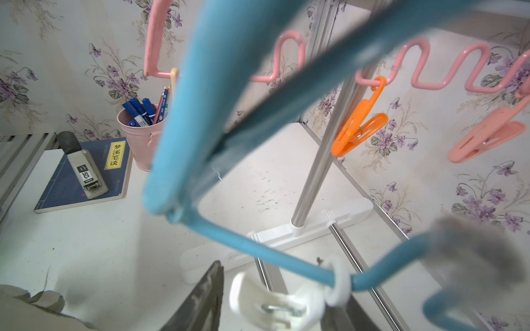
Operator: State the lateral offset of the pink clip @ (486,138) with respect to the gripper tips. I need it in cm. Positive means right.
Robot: 21.6
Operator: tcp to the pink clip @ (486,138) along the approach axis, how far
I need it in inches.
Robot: 4.5
